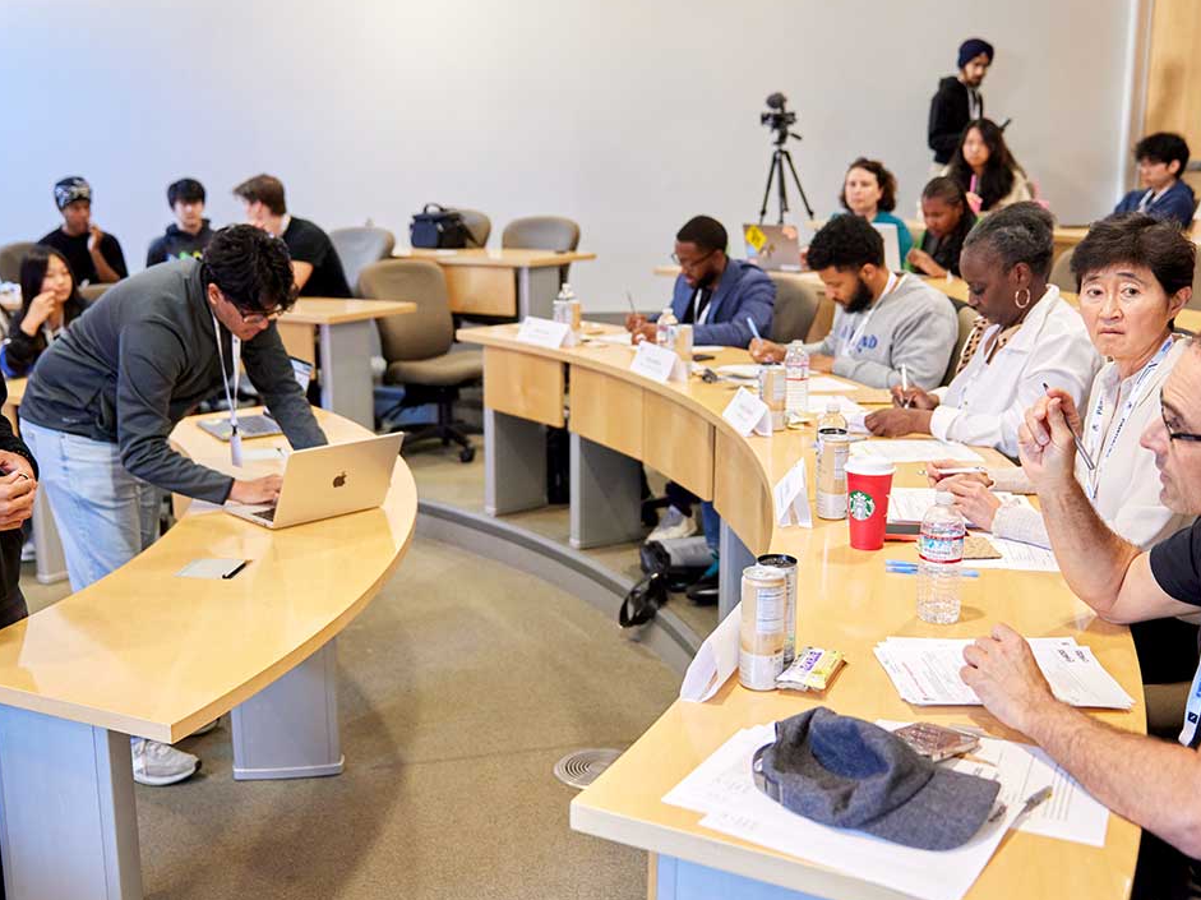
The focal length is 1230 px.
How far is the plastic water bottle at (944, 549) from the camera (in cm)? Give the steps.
Endpoints: (945, 491), (934, 624)
True size ≈ 20.2 cm
Size in pixels = √((945 - 934)² + (624 - 491)²) = 133 px
Depth = focal length · true size / size in pixels = 1230 · 20.2 / 133 = 186.8 cm
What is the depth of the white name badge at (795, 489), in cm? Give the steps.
Endpoints: (797, 461), (806, 528)
True size ≈ 12.7 cm
Size in pixels = √((806 - 797)² + (528 - 461)²) = 68 px
Depth = focal length · true size / size in pixels = 1230 · 12.7 / 68 = 229.7 cm
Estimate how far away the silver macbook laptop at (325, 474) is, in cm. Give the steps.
Endpoints: (224, 506), (394, 470)
True size ≈ 37.7 cm
Size in pixels = √((394 - 224)² + (506 - 470)²) = 174 px
Depth = focal length · true size / size in pixels = 1230 · 37.7 / 174 = 266.5 cm
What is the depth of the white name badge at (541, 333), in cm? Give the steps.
Endpoints: (518, 326), (569, 337)
True size ≈ 20.0 cm
Size in pixels = √((569 - 518)² + (337 - 326)²) = 52 px
Depth = focal length · true size / size in pixels = 1230 · 20.0 / 52 = 473.1 cm
